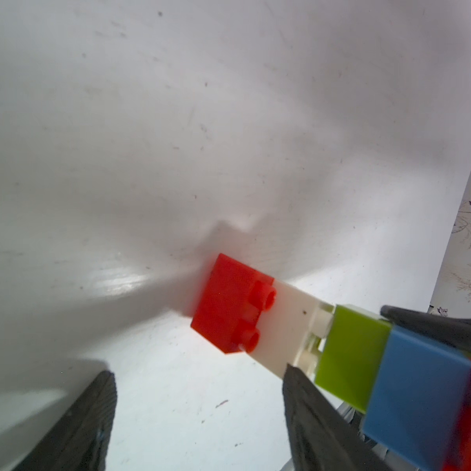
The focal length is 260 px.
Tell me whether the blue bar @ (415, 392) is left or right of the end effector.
Right.
